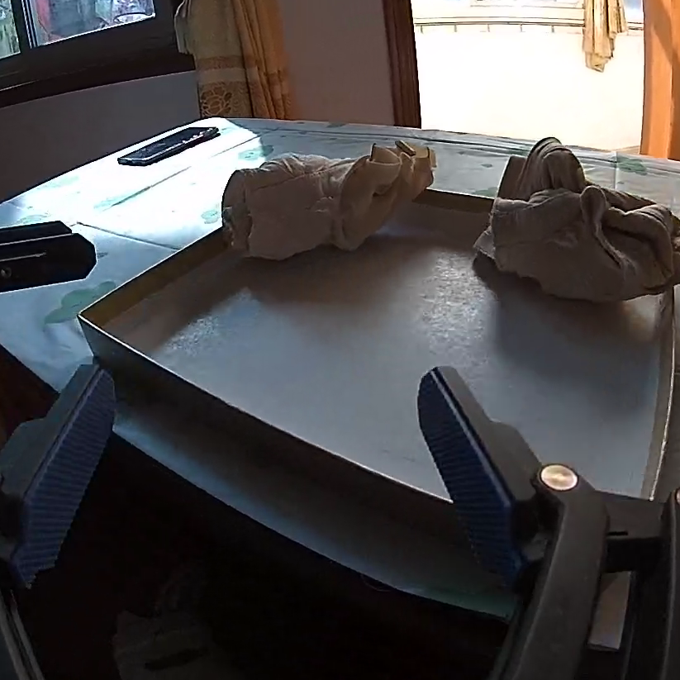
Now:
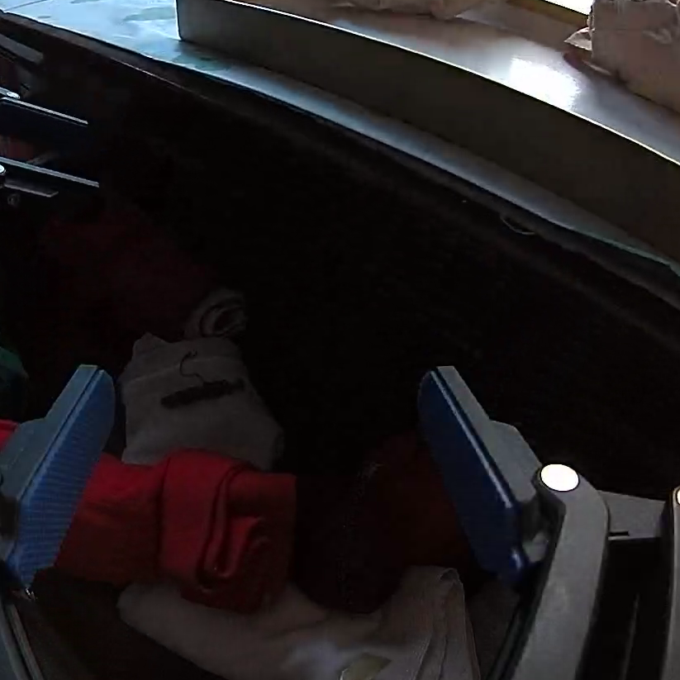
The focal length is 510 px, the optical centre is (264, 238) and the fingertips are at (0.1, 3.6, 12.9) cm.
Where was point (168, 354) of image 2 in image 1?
[143, 629]
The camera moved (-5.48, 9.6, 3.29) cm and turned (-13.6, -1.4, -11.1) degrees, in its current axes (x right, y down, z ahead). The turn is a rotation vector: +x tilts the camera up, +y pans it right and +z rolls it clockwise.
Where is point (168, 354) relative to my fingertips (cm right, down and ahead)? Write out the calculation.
In image 1: (143, 629)
Lens distortion: too large to triangulate
Depth ≈ 24.4 cm
Right of the camera ≈ -4.7 cm
Down from the camera ≈ 5.7 cm
From the fingertips = (right, down, depth) − fingertips = (-4.7, 5.7, 24.4) − (0.1, 3.6, 12.9) = (-4.8, 2.1, 11.5) cm
Between the fingers? no
